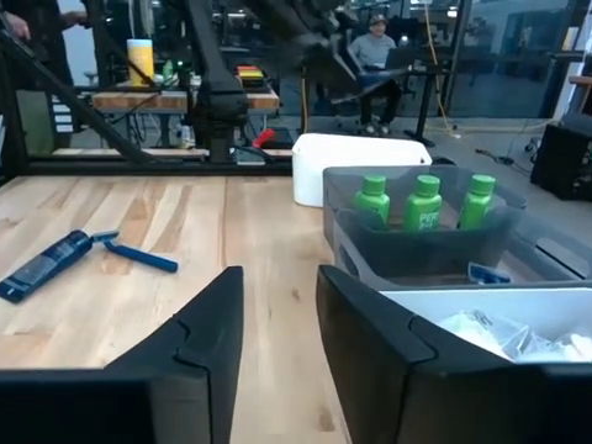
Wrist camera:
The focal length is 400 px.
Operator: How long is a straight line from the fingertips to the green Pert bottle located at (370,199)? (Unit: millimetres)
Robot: 330
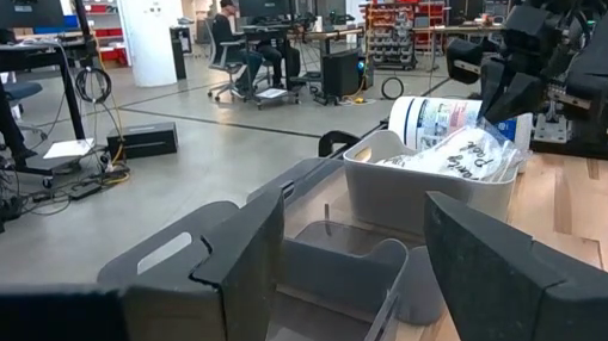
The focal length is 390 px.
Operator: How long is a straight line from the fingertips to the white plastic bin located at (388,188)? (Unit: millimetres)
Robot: 266
